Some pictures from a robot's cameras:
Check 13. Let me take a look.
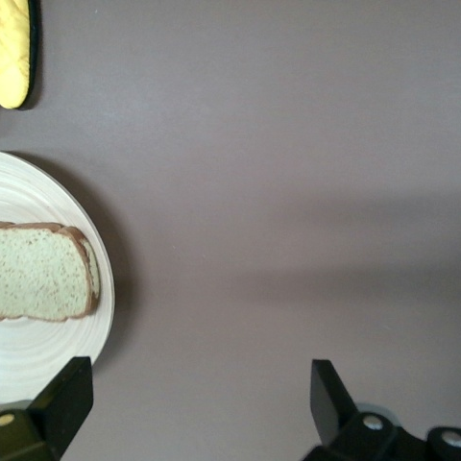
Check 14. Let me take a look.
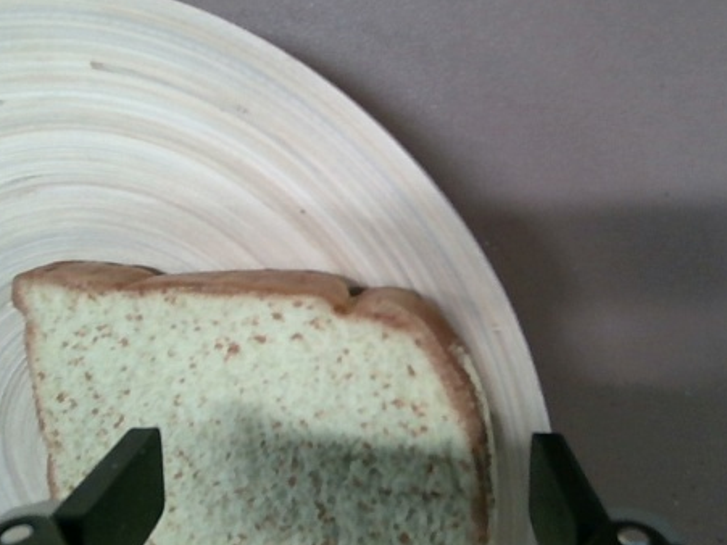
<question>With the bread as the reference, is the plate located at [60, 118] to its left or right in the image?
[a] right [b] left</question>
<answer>[b] left</answer>
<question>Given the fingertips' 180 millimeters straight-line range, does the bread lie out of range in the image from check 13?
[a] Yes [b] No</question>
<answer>[a] Yes</answer>
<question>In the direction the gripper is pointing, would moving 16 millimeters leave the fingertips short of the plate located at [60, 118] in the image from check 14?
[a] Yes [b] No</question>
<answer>[a] Yes</answer>
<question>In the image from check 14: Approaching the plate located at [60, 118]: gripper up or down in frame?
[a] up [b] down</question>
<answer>[a] up</answer>
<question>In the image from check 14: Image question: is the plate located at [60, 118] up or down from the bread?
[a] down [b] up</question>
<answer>[b] up</answer>
